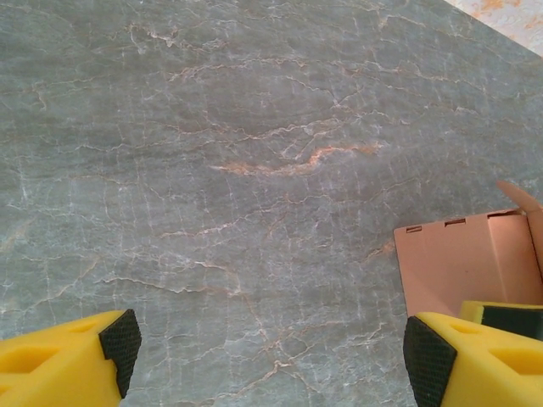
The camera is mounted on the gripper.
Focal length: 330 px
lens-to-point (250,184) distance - 11 inches
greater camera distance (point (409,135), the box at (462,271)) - point (409,135)
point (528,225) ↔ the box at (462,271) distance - 2 inches
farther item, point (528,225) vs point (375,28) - point (375,28)
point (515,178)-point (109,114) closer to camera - point (109,114)
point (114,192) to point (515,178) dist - 18 inches
